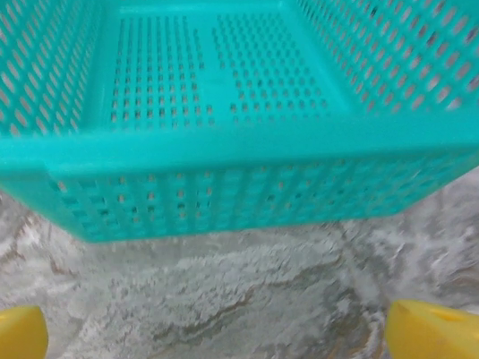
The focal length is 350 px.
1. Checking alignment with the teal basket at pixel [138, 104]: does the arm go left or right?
Left
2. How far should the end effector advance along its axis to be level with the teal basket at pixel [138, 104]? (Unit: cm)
20.6 centimeters
